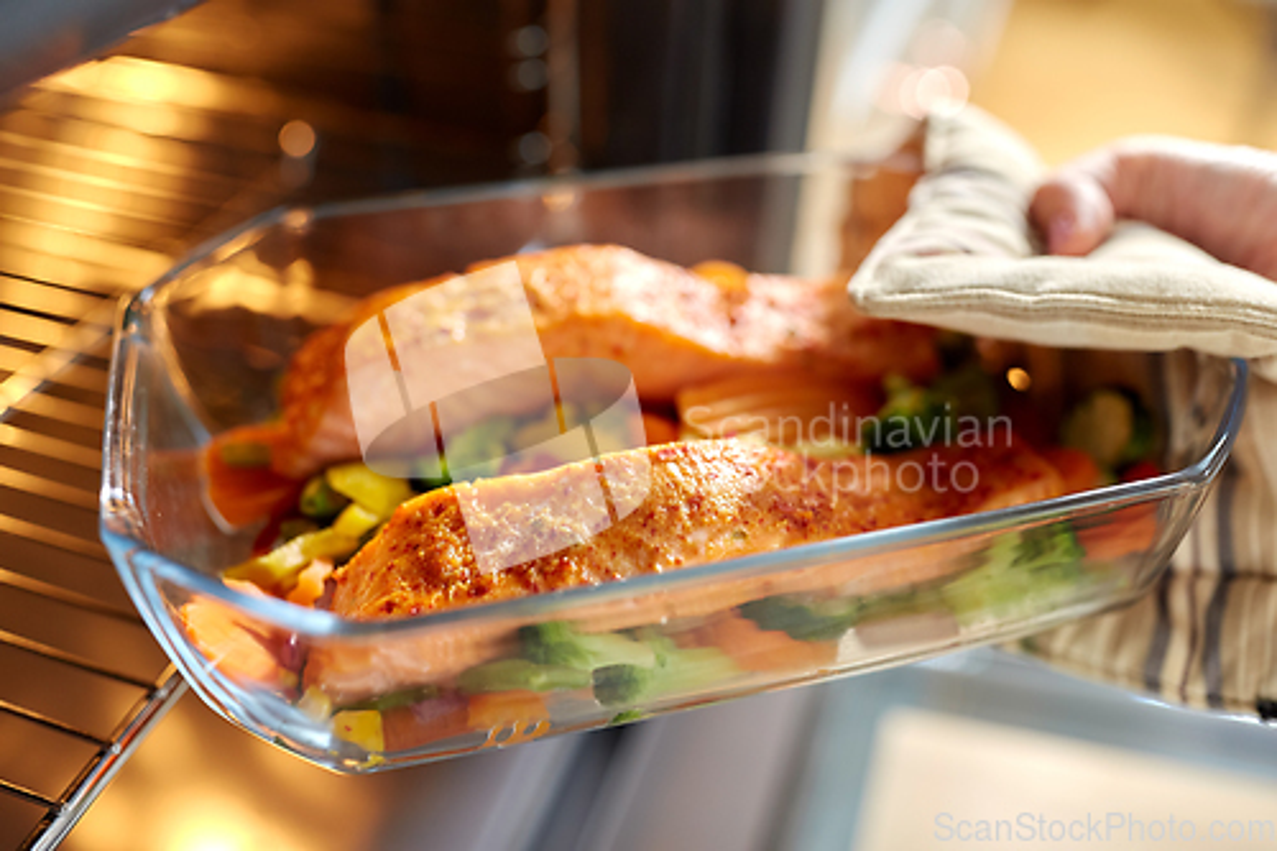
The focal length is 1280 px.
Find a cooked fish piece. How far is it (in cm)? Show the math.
Position in the image: (649, 543)
Opposite edges: (333, 609), (1048, 466)
Size in pixels = √((1048 - 333)² + (609 - 466)²) = 729 px
Physical size ≈ 18.4 cm
Depth = focal length · physical size / size in pixels = 1280 · 18.4 / 729 = 32.3 cm
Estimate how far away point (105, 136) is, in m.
0.474
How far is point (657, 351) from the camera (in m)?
0.387
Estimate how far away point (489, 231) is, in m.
0.469
